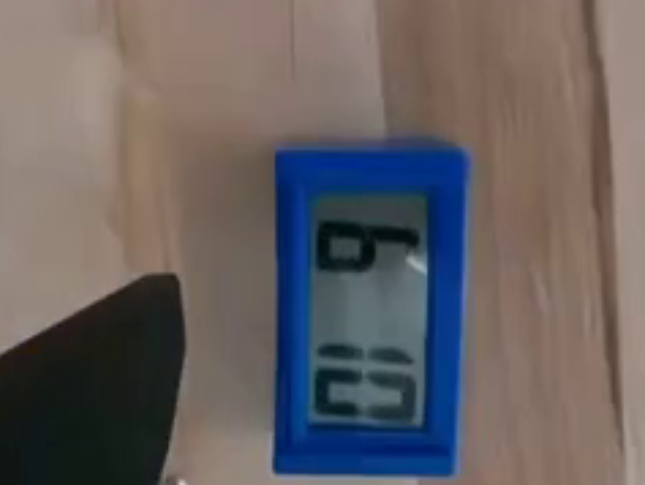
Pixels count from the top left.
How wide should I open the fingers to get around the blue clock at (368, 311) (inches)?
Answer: About 1.4 in
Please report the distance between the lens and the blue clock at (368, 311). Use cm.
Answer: About 16.8 cm
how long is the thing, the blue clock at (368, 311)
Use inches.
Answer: About 2.5 in
